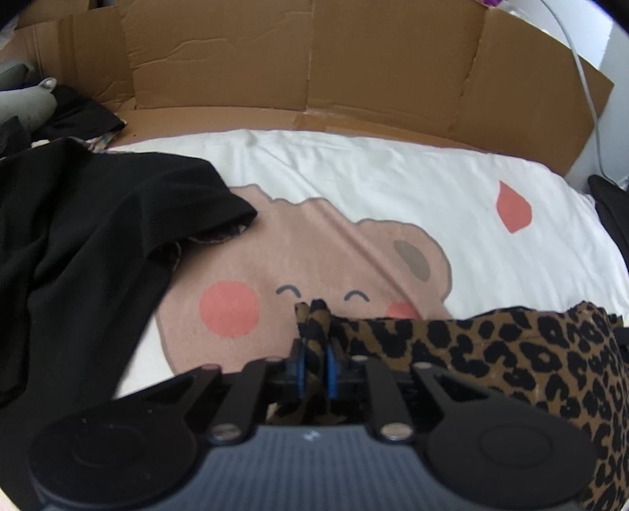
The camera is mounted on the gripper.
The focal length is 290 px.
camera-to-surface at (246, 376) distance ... 3.4 inches
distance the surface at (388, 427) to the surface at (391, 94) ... 15.5 inches
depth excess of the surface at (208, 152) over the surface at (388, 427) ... 7.6 inches
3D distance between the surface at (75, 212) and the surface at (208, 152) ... 5.6 inches
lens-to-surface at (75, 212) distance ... 7.4 inches
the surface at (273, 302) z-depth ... 7.0 inches
